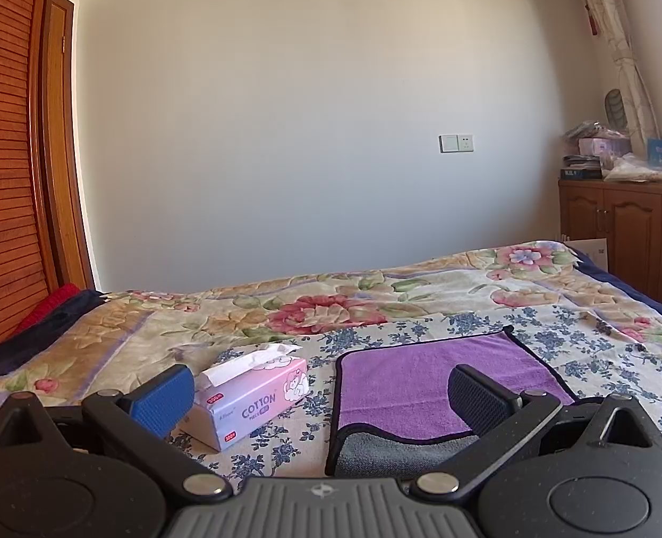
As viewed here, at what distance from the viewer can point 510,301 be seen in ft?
2.53

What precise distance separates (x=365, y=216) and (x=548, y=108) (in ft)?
3.67

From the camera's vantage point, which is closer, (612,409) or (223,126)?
(612,409)

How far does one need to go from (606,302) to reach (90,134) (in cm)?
215.6

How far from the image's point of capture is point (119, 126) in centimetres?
164.6

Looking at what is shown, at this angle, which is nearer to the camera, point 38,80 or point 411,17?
point 38,80

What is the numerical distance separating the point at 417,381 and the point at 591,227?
5.061ft

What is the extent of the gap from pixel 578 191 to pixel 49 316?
6.760ft

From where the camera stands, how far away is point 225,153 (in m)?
1.70

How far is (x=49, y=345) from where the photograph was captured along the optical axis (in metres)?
0.63

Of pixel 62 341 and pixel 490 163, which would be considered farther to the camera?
pixel 490 163

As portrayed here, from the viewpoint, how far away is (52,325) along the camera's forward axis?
2.298 feet

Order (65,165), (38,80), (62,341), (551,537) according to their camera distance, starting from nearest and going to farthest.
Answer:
(551,537)
(62,341)
(38,80)
(65,165)

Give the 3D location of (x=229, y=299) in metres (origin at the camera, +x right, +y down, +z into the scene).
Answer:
(-0.266, 0.078, 1.015)

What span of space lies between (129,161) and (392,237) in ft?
4.30

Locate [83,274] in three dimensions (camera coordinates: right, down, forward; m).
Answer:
(-1.204, 0.022, 1.657)

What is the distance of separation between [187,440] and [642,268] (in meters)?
1.61

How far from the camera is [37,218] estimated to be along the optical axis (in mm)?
777

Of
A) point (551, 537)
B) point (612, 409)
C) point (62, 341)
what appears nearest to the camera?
point (551, 537)

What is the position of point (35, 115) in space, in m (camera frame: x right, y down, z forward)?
(-0.745, -0.396, 0.740)

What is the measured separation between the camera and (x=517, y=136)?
170.5 centimetres

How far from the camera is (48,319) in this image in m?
0.71

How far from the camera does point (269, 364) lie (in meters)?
0.44
